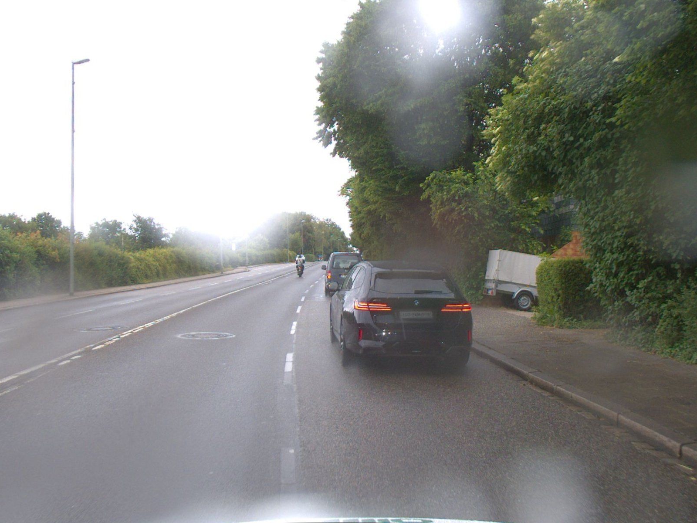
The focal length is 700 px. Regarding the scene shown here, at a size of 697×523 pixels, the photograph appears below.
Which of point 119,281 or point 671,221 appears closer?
point 671,221

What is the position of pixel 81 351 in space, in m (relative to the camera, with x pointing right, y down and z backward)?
(-4.40, 1.40, -11.54)

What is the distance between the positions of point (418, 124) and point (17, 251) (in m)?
17.5

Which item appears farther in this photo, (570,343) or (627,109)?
(570,343)

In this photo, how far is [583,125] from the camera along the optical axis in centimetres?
1115

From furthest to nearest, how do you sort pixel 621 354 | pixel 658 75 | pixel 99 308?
pixel 99 308 > pixel 621 354 > pixel 658 75

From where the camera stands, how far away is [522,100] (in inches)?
484

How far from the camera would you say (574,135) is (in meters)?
10.9

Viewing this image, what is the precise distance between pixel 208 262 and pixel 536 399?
207 ft

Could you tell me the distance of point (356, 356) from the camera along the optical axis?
9119mm

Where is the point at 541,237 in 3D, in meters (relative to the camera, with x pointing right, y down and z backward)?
(6.97, -0.83, -25.52)

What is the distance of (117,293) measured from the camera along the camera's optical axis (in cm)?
3503

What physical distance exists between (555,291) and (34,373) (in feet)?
34.4

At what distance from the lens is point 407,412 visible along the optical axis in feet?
29.5

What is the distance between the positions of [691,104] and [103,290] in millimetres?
32831

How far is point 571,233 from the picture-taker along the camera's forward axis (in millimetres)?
22740

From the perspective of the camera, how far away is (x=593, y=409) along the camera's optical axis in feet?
24.4

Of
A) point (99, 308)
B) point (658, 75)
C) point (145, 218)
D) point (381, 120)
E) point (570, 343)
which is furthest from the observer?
point (145, 218)

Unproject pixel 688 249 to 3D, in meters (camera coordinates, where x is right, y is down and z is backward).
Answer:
(5.52, -0.18, -11.46)

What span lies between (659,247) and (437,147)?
17938 mm

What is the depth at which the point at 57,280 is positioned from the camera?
110ft

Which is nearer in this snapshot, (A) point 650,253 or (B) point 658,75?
(B) point 658,75

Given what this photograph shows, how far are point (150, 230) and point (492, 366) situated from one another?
5764cm
